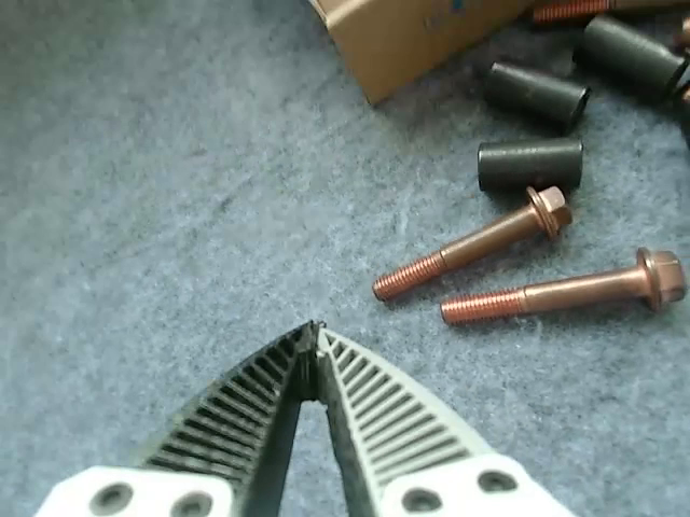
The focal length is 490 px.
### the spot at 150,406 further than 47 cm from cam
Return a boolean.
False

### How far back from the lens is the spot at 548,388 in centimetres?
16.2 cm

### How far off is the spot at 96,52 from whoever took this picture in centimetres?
29.8 cm

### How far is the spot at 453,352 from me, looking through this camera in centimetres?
17.7 cm

